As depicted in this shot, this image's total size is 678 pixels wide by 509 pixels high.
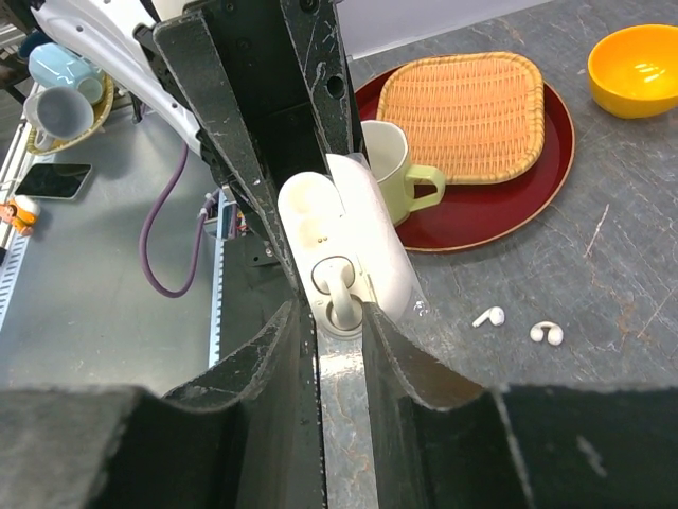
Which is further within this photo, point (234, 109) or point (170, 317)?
point (170, 317)

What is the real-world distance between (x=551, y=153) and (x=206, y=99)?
433mm

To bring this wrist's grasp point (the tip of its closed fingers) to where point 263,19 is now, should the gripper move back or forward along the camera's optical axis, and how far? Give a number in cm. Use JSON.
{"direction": "forward", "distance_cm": 2.1}

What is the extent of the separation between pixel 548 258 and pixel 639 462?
17.46 inches

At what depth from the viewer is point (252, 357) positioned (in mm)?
95

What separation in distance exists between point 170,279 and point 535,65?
1.750 feet

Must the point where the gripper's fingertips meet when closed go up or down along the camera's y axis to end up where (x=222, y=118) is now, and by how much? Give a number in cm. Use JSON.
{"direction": "up", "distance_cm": 7.7}

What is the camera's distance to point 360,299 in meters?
0.148

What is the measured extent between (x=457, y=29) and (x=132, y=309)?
2.013ft

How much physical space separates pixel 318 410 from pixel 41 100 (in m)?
0.649

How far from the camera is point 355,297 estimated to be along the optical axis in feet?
0.494

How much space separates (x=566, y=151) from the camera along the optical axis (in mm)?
459

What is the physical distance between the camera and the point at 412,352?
99 millimetres

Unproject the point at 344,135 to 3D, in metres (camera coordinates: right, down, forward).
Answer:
(0.003, -0.050, 0.172)

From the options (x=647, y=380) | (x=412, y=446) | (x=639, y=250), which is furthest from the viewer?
(x=639, y=250)

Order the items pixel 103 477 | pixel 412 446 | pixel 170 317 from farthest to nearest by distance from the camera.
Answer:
pixel 170 317 → pixel 412 446 → pixel 103 477

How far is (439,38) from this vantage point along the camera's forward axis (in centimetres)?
61.8

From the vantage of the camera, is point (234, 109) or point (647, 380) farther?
point (647, 380)

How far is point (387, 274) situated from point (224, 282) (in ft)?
1.358

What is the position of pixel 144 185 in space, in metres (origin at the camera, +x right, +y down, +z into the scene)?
(-0.299, -0.109, 0.641)

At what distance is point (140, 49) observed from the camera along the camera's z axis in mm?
310

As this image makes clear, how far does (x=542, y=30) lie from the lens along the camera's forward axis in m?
0.571

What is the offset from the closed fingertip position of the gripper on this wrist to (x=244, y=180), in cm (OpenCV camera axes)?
(-3.6, -5.1, 2.1)

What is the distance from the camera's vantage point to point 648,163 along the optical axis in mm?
445

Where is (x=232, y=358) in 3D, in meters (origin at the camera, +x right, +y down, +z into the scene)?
(-0.024, 0.024, 0.095)

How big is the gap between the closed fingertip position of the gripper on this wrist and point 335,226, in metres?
0.032

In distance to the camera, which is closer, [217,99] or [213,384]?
[213,384]
